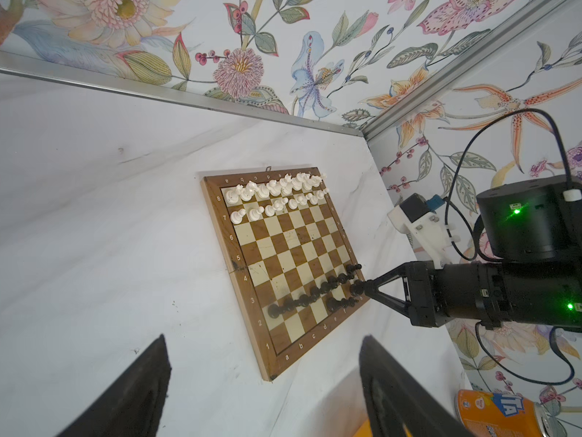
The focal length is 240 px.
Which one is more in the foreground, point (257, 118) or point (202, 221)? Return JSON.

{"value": "point (202, 221)"}

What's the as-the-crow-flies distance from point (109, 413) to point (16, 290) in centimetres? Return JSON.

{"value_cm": 21.3}

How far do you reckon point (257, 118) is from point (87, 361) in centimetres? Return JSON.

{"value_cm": 40.3}

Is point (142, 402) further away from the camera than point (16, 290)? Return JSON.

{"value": false}

